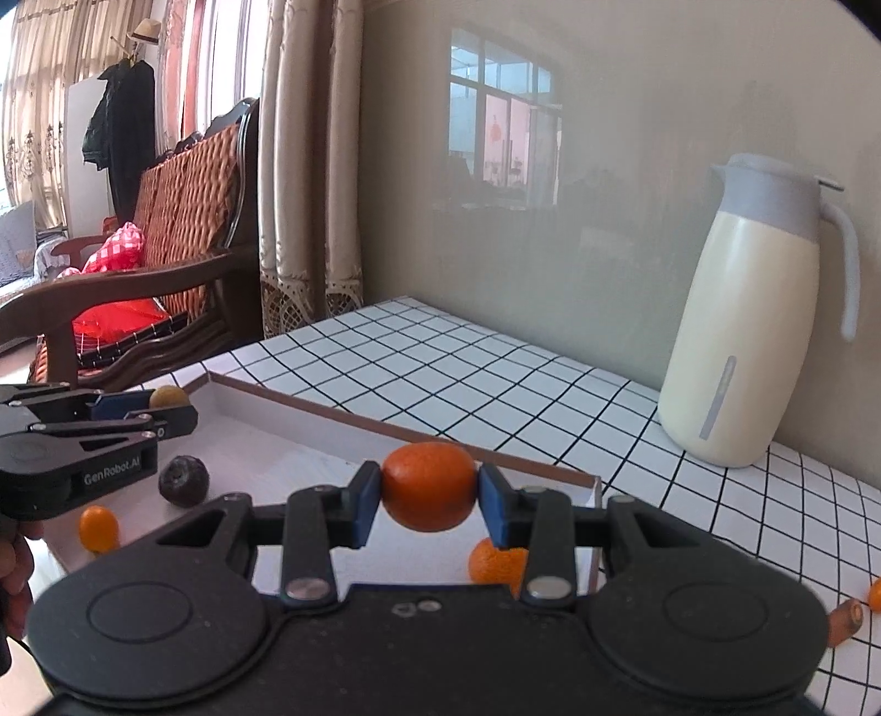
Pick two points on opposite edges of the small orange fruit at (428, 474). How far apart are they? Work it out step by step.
Physical span ≈ 3.0 cm
Opposite edges: (428, 441), (430, 531)
Apparent span = √((430 - 428)² + (531 - 441)²) = 90 px
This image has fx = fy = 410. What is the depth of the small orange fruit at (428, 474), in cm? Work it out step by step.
Depth = focal length × physical span / apparent span = 410 × 3.0 / 90 = 13.7 cm
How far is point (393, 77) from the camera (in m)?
0.55
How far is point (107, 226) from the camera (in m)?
1.69
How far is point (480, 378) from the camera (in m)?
0.45
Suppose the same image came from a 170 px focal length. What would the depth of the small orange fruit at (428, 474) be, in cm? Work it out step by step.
Depth = focal length × physical span / apparent span = 170 × 3.0 / 90 = 5.7 cm
